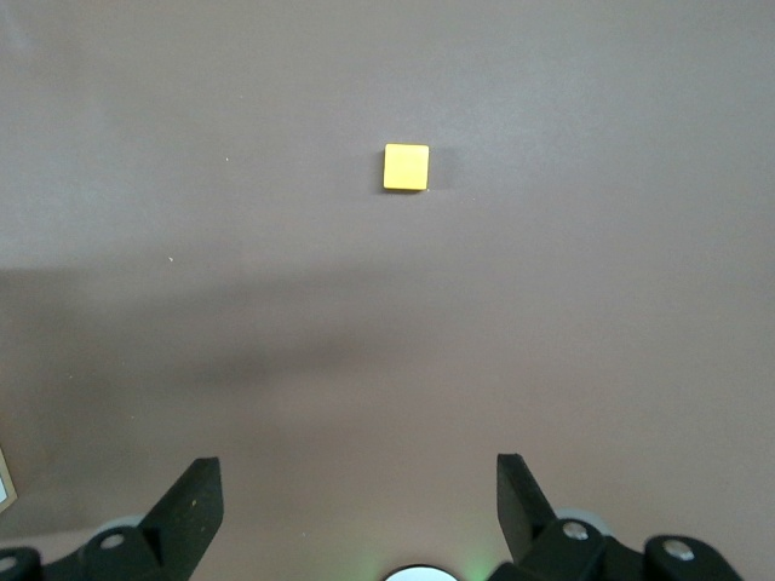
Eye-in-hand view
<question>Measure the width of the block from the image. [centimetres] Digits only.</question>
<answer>5.3</answer>
